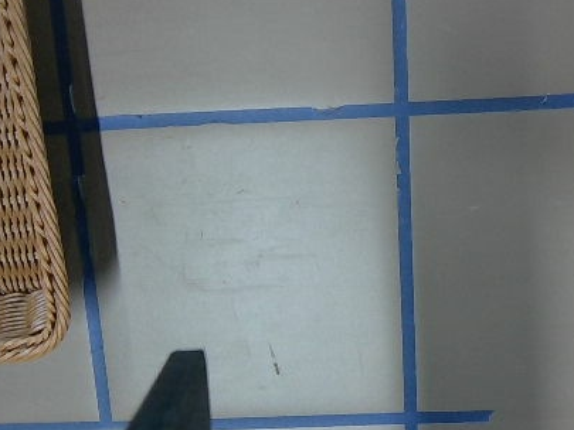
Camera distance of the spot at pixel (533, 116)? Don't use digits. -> forty-five centimetres
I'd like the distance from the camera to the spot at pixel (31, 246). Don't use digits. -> fifty centimetres
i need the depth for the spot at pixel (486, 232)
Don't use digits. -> forty-seven centimetres
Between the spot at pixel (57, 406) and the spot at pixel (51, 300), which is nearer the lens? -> the spot at pixel (51, 300)
